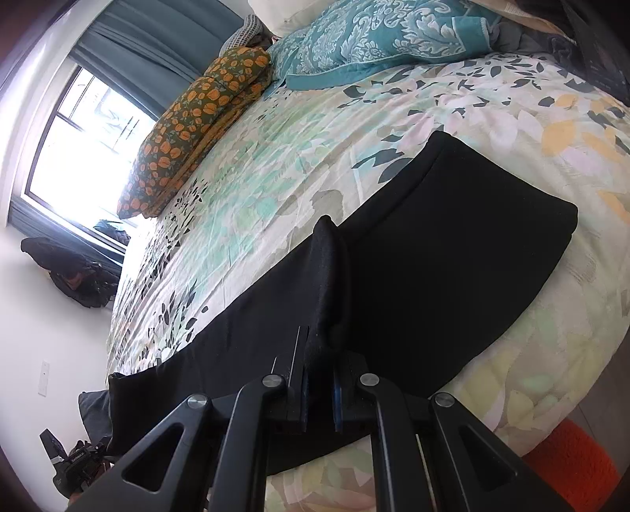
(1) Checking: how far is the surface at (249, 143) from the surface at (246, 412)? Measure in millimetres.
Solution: 613
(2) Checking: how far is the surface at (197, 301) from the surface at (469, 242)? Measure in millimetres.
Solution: 349
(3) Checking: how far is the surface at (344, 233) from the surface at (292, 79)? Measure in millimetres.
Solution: 685
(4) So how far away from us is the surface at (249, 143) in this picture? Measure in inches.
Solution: 20.9
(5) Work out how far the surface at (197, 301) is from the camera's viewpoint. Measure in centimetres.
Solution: 33.2
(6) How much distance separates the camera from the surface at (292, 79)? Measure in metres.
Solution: 0.567
